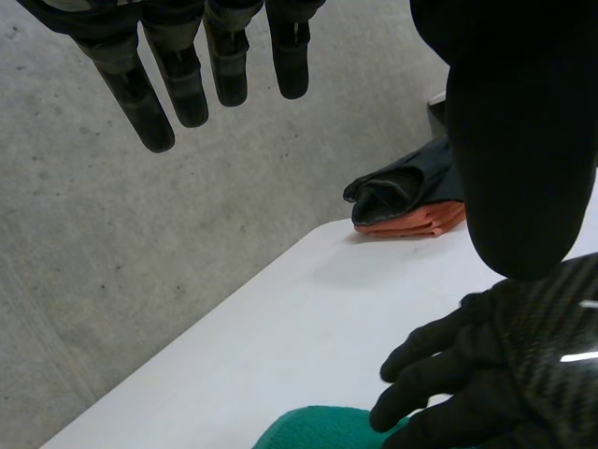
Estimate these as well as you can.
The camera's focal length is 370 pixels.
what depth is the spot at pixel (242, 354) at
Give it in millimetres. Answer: Depth: 511 mm.
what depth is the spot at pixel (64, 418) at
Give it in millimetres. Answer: Depth: 550 mm.
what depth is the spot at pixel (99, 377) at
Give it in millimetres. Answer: Depth: 590 mm.
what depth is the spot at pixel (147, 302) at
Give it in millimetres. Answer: Depth: 661 mm.
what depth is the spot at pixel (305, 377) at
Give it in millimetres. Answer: Depth: 404 mm.
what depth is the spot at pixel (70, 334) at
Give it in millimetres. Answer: Depth: 570 mm.
